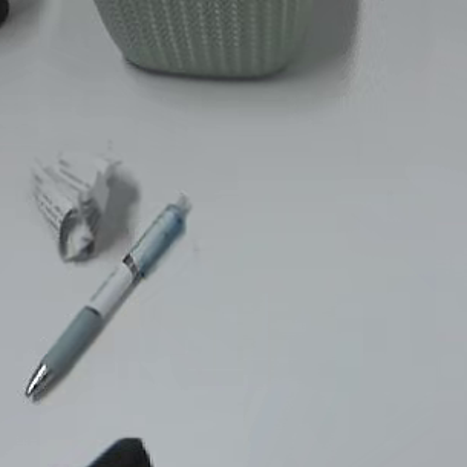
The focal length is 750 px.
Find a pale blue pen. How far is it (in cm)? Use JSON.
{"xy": [166, 228], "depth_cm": 43.0}
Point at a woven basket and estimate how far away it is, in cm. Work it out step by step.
Pixel: (213, 37)
Edges: (114, 38), (302, 38)
Span in the image = 302 - 114 = 188 px
Actual span ≈ 12.0 cm
Depth = focal length × actual span / span in the image = 750 × 12.0 / 188 = 47.9 cm
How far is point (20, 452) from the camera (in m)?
0.361
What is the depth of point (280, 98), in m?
0.499
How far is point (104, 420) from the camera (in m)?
0.371
